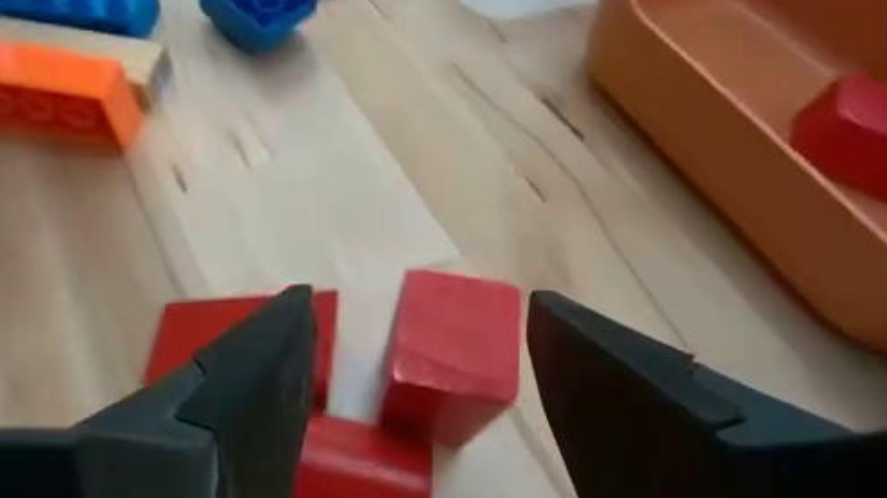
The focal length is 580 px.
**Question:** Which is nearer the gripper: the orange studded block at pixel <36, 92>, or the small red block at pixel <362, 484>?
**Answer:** the small red block

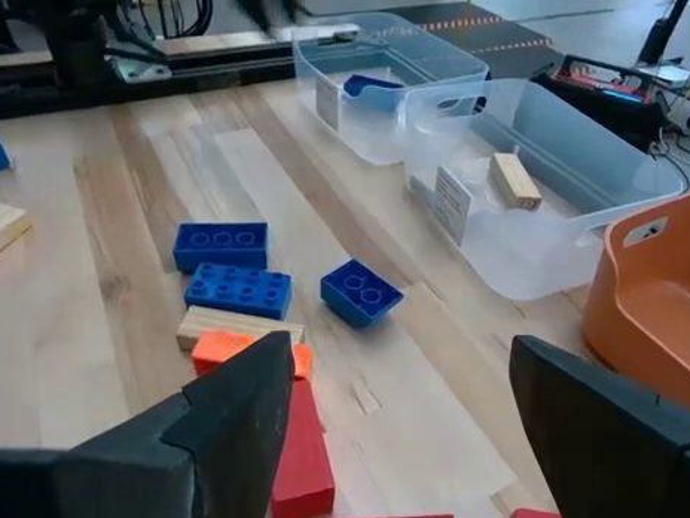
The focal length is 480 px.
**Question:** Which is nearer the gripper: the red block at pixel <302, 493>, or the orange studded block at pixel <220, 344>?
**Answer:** the red block

